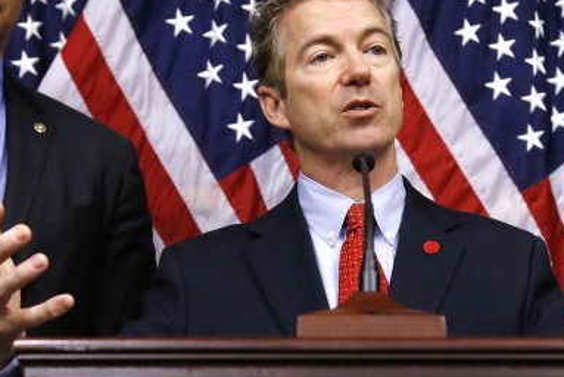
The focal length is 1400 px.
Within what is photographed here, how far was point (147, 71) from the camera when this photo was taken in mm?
3359

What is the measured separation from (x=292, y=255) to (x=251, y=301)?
124mm

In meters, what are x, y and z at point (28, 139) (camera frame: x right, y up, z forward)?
(-0.48, 0.09, 2.72)

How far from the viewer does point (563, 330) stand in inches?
91.2

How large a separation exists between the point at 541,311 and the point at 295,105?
636 mm

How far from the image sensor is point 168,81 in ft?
11.0

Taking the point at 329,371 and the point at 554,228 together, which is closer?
the point at 329,371

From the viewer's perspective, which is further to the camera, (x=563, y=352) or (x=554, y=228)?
(x=554, y=228)

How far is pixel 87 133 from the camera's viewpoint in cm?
282

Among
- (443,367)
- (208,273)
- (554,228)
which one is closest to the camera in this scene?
(443,367)

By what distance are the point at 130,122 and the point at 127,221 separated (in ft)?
1.93

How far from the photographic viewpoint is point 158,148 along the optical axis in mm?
3318

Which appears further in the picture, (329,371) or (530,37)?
(530,37)

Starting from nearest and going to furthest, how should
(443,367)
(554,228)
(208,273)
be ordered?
(443,367) → (208,273) → (554,228)

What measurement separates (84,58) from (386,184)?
3.38 ft

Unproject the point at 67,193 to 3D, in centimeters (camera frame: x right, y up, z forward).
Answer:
(-41, -1, 268)

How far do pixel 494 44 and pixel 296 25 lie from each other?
0.79 metres

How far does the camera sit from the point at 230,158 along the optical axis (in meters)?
3.32

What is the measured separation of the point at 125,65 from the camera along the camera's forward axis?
3.34 m

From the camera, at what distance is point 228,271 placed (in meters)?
2.46

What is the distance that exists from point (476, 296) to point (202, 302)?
0.46m

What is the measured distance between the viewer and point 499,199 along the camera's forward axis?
3.27 metres

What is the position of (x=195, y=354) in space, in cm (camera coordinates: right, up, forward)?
(-8, -16, 134)
